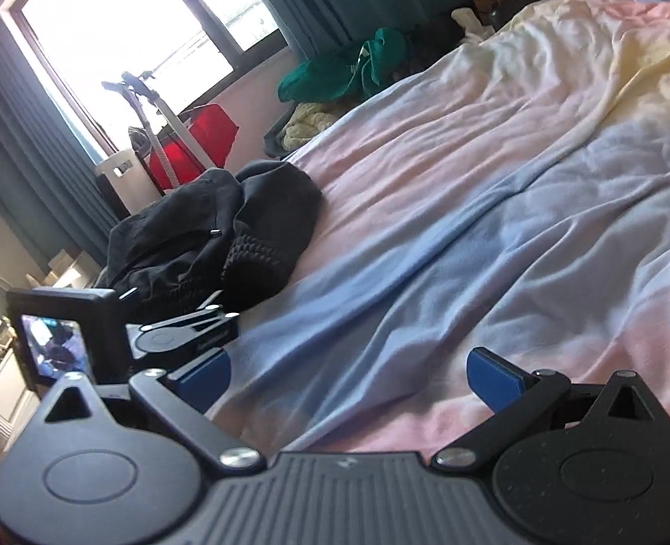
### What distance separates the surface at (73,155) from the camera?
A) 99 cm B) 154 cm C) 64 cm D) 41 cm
B

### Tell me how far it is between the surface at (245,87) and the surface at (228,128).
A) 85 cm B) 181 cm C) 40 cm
C

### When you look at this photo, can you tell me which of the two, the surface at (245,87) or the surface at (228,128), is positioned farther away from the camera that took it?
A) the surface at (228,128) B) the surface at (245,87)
B

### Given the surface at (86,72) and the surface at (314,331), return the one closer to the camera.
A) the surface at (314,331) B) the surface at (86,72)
A

